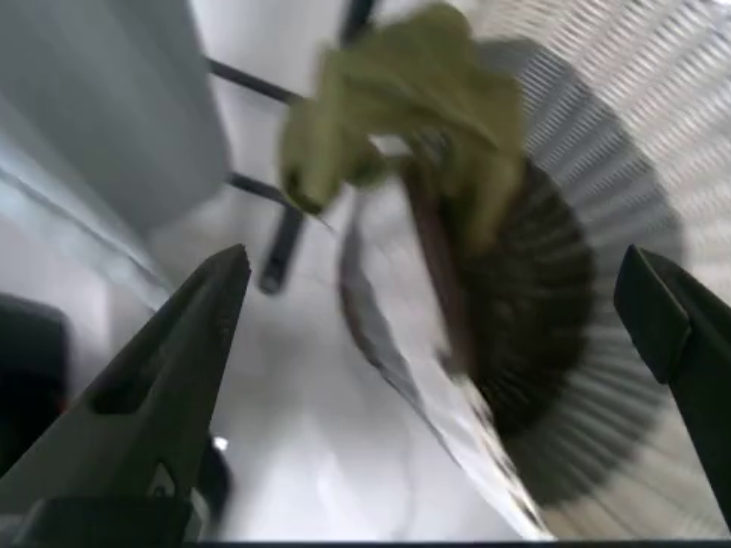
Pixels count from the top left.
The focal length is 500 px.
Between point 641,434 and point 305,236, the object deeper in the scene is point 305,236.
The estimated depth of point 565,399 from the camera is 59.9 centimeters.
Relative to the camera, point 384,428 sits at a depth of 75.0 centimeters.
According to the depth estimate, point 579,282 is 65.6 centimeters from the camera.
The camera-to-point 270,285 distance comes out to 72.0 centimeters.
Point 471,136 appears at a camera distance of 26.5 centimeters.
